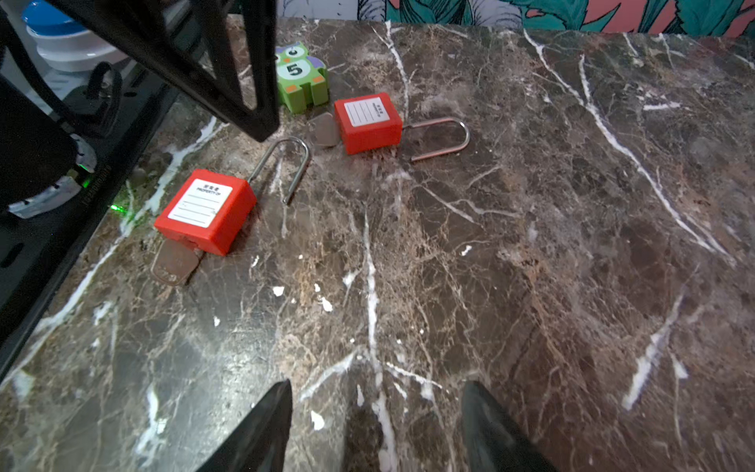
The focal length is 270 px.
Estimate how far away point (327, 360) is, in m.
0.14
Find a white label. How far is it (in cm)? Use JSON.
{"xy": [199, 201], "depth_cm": 16.7}
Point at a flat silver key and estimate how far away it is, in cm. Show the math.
Position in the image: (175, 262)
Opposite edges: (164, 283), (186, 242)
Size in pixels = sqrt((186 - 164)^2 + (283 - 242)^2) = 47 px
True size: about 2.7 cm
Distance from the camera = focal length * true size / size in pixels = 270 * 2.7 / 47 = 15.5 cm
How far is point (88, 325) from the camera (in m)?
0.15
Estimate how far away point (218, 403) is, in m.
0.13
